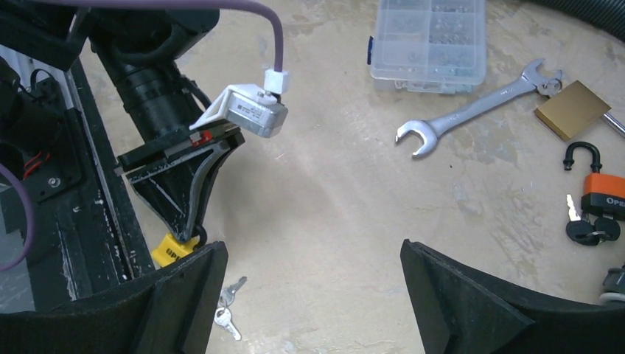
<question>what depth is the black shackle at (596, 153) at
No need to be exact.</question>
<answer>Approximately 36 cm.</answer>
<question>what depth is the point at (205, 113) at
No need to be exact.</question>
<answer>It's roughly 26 cm from the lens.</answer>
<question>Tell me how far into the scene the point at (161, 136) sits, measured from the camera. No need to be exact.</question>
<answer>Estimated at 27 cm.</answer>
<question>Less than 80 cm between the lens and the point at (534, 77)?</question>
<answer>Yes.</answer>
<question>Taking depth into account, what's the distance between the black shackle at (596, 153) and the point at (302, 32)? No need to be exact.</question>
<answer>Estimated: 41 cm.</answer>
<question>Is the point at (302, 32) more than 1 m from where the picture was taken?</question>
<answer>No.</answer>
